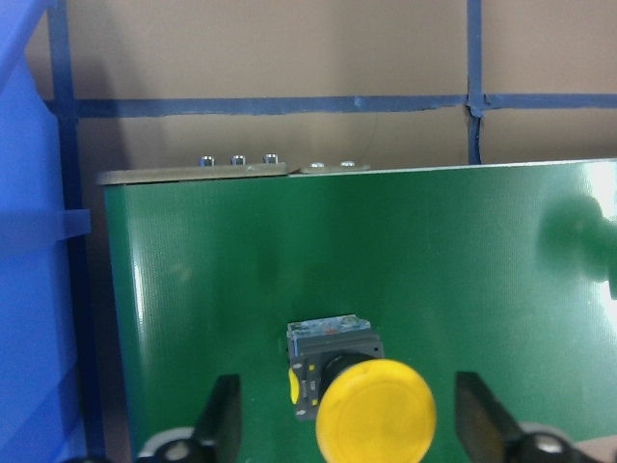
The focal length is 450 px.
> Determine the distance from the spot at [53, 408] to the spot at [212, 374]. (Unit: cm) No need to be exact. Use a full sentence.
Taking depth into account, the spot at [53, 408] and the spot at [212, 374] are 8 centimetres apart.
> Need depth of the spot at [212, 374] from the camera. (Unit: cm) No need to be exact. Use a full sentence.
The distance between the lens and the spot at [212, 374] is 20 centimetres.
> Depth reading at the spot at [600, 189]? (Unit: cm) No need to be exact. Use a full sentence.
From where the picture was taken, the spot at [600, 189] is about 23 centimetres away.
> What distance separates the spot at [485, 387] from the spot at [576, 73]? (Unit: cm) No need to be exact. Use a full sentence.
Taking depth into account, the spot at [485, 387] and the spot at [576, 73] are 26 centimetres apart.
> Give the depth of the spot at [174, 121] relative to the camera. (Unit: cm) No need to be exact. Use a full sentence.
From the look of it, the spot at [174, 121] is 26 centimetres from the camera.
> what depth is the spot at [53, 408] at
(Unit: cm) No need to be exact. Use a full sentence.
Measured from the camera, the spot at [53, 408] is 21 centimetres away.
